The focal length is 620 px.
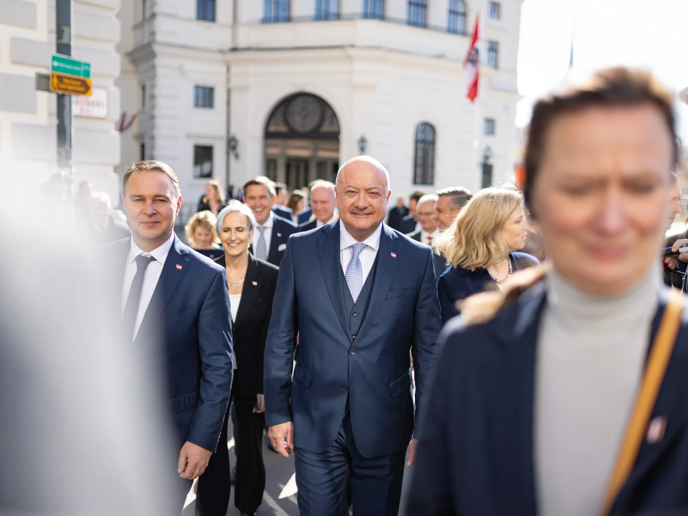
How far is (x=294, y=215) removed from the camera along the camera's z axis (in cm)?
1116

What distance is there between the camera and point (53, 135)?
8.40 meters

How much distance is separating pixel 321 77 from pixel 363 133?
9.36ft

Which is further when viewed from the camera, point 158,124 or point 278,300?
point 158,124

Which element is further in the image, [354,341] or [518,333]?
[354,341]

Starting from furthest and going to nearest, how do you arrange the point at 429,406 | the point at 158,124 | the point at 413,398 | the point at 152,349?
the point at 158,124
the point at 413,398
the point at 152,349
the point at 429,406

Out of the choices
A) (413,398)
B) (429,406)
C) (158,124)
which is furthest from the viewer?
(158,124)

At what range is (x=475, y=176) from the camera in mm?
26567

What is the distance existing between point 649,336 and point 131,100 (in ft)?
95.0

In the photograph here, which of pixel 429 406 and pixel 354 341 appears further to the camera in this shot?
pixel 354 341

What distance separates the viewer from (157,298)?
118 inches

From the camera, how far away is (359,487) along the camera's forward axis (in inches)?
132

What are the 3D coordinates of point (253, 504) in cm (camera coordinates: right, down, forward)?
(-63, 171, 431)

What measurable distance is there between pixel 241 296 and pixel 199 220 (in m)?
1.65

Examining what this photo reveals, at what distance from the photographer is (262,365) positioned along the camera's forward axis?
4.63m

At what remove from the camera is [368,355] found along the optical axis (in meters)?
3.23

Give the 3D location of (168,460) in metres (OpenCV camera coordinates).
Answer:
(-0.85, 0.99, 3.02)

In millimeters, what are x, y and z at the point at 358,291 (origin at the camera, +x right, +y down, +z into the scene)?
(77, 179, 3345)

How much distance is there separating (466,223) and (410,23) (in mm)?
23896

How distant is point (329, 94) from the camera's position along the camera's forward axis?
24412 mm

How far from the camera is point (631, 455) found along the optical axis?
3.85ft

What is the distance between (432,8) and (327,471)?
26724 mm

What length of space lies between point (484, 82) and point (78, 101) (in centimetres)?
2262
